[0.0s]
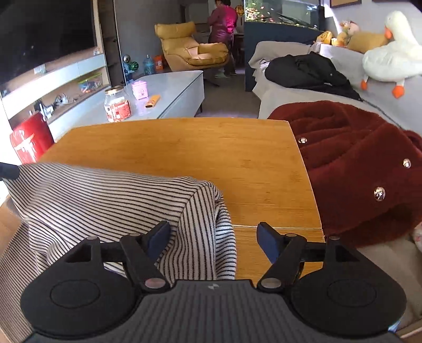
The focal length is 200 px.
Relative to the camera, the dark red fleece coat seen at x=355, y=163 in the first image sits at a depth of 8.8 inches.
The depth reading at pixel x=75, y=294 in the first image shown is 1.7 inches.
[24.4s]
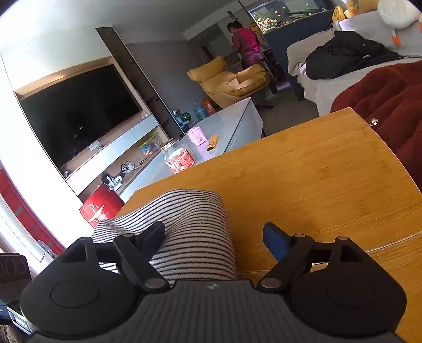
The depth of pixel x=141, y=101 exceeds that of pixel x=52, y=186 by 47.5 inches.
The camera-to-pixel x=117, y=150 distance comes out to 85.1 inches.
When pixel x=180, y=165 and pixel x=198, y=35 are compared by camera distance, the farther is pixel x=198, y=35.
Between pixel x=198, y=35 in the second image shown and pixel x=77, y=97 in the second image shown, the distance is 171.0 inches.
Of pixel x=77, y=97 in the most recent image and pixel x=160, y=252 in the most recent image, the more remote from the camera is pixel x=77, y=97 in the most recent image.
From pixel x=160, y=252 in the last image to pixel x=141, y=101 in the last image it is 115.3 inches.
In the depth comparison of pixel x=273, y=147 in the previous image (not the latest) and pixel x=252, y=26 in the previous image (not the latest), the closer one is pixel x=273, y=147 in the previous image (not the latest).
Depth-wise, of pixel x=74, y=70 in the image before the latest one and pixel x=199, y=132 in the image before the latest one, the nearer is pixel x=199, y=132 in the image before the latest one.
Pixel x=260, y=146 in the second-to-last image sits 11.9 inches from the camera.
